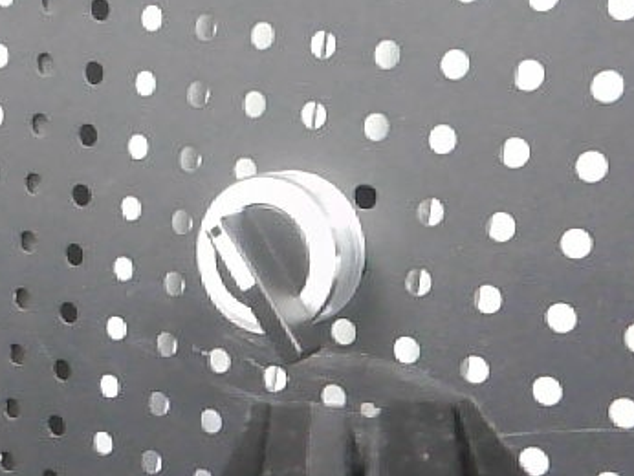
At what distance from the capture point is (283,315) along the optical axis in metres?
0.198

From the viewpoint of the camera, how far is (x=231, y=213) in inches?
8.09

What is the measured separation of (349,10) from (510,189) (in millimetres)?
56

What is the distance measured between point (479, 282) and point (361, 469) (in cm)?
10.7

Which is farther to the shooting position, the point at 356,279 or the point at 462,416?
the point at 356,279

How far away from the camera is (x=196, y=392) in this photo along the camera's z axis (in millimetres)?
240

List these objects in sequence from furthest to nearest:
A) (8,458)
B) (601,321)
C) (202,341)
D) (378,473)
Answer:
(8,458), (202,341), (601,321), (378,473)

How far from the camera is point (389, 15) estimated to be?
203 millimetres

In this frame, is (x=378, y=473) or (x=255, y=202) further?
(x=255, y=202)

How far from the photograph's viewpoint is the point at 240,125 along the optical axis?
22.4 centimetres

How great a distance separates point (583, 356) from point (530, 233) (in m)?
0.029

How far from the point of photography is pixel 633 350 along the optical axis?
0.190 meters

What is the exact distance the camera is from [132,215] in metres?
0.243

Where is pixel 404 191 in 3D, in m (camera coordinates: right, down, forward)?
(0.020, -0.011, 0.207)

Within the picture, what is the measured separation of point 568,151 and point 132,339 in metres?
0.125

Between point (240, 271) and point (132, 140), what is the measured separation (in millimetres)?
61

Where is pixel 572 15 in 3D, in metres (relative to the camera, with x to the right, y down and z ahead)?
(0.053, -0.046, 0.187)

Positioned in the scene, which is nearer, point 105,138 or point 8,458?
point 105,138

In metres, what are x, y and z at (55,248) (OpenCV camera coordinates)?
(-0.071, 0.003, 0.254)

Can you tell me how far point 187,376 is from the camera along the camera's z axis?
240 mm

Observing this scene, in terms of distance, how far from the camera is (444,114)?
201 mm

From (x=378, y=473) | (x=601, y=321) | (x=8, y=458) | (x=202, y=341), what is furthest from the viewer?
(x=8, y=458)

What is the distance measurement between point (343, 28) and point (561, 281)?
0.248 feet
